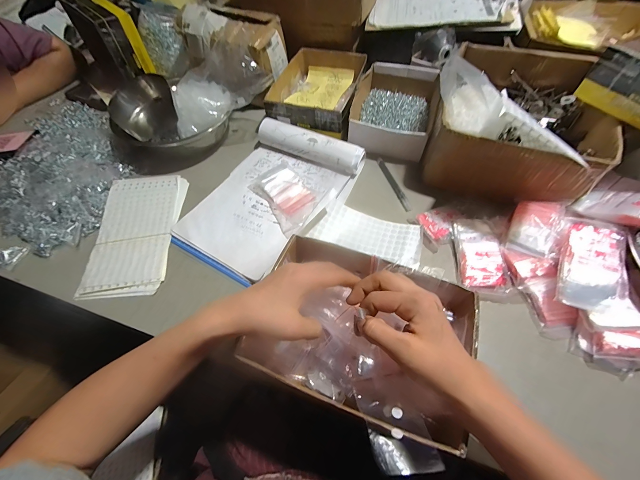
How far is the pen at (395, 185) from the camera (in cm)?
52.5
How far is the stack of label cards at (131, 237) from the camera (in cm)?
47.8
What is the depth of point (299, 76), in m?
0.611
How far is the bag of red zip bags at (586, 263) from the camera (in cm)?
37.4
